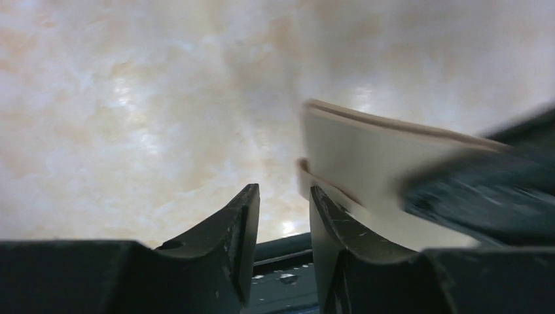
Is the spot at (461, 188) or is the spot at (113, 171) the farther one from the camera?
The spot at (113, 171).
Is the spot at (307, 253) or is the spot at (47, 137) the farther one from the camera?
The spot at (307, 253).
Is the spot at (173, 229) or is the spot at (31, 40) the farther one from the camera?
The spot at (173, 229).
I want to know how far the spot at (105, 108) is from the camera. Measure in centimetres.
21.0 centimeters.
Quick check: how far is the spot at (47, 137) from the spot at (307, 253)? Measure in centimetres.
24.6 centimeters.
